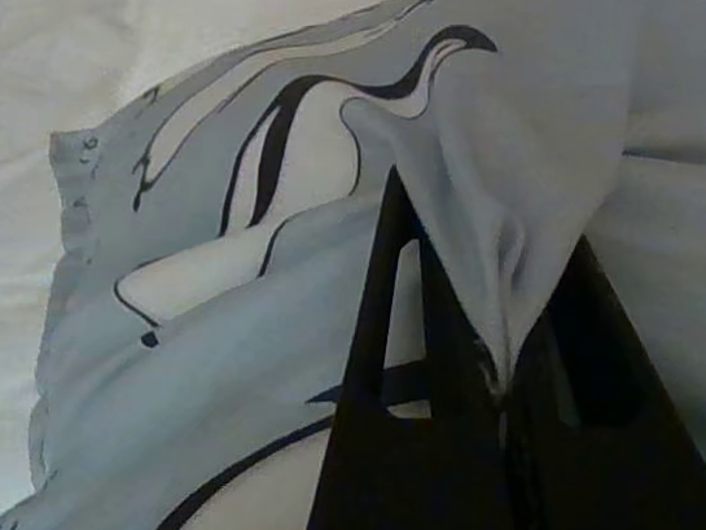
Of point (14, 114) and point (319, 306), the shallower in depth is point (319, 306).
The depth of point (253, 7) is 78 cm.
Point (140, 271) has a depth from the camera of 18 cm.
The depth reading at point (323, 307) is 14 cm.
